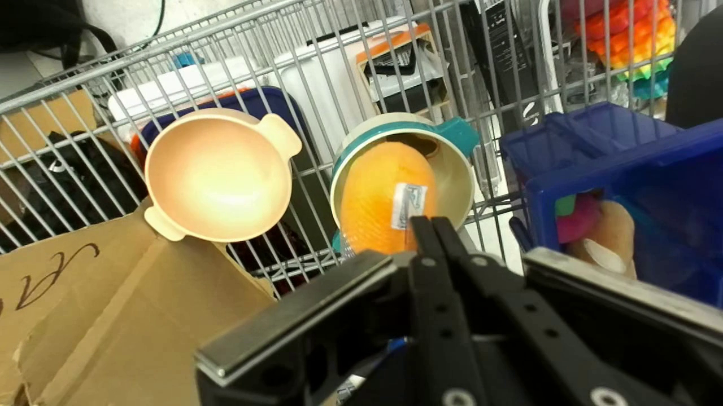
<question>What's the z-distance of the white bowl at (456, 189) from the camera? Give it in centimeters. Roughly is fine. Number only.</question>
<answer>37</answer>
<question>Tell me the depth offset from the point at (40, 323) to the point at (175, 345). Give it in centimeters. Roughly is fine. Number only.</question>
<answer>8</answer>
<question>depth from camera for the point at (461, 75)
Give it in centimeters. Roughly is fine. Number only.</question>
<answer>89</answer>
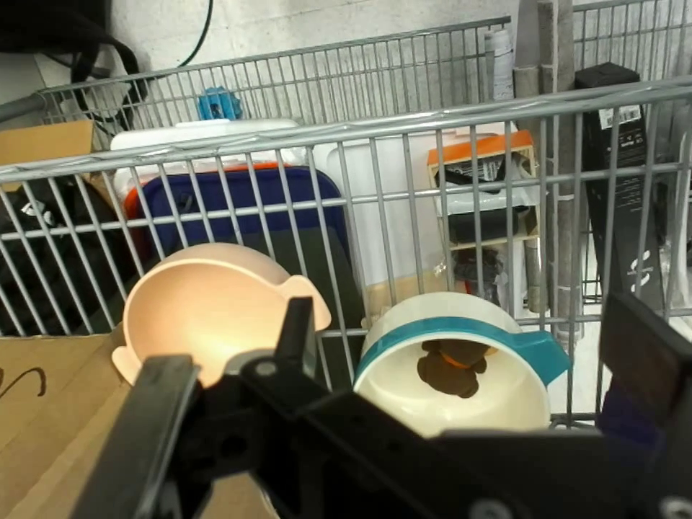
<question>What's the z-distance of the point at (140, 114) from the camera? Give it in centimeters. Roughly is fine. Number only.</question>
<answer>102</answer>
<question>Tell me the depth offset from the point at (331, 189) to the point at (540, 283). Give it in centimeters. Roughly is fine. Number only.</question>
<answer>18</answer>
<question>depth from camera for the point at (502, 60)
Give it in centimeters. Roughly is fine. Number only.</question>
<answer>78</answer>
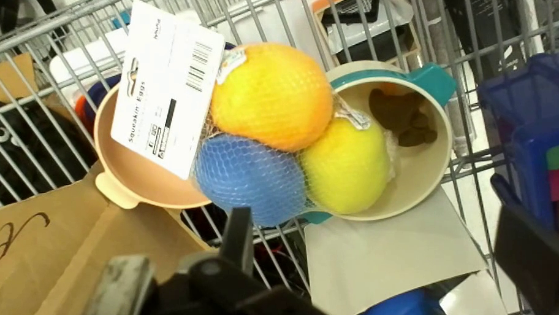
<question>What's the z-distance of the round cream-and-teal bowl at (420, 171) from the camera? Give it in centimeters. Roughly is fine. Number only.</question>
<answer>37</answer>
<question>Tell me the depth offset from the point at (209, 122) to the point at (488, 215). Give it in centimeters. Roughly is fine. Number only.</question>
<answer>14</answer>
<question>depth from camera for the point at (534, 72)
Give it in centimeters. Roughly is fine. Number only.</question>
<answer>35</answer>
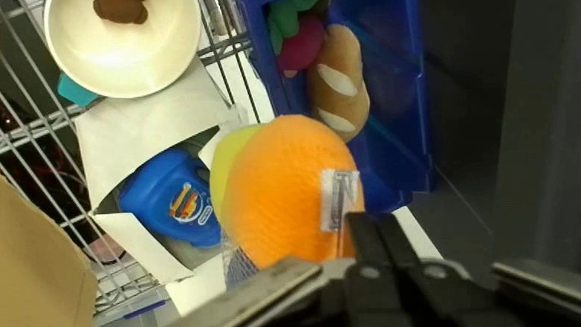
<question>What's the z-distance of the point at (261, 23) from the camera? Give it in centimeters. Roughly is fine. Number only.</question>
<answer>39</answer>
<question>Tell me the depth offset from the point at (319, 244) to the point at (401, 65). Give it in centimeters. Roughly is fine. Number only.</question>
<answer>31</answer>
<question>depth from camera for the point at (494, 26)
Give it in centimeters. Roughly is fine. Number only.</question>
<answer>36</answer>
